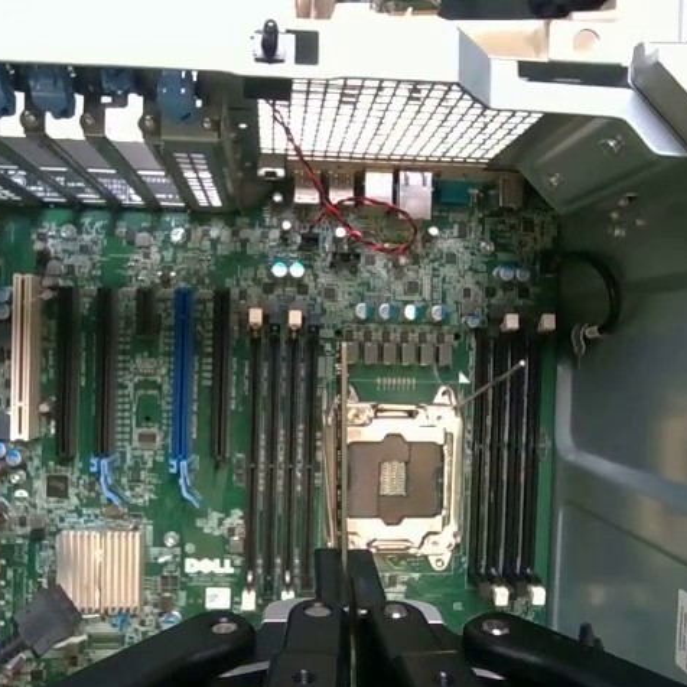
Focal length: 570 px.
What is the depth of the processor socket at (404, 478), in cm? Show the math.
Actual size ≈ 8.1 cm
Edge pixels: (404, 406), (404, 553)
Size in pixels = 553 - 406 = 147 px
Distance = focal length · actual size / size in pixels = 570 · 8.1 / 147 = 31.4 cm
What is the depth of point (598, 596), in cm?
27.7
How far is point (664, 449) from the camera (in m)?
0.233
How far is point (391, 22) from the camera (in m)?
0.160
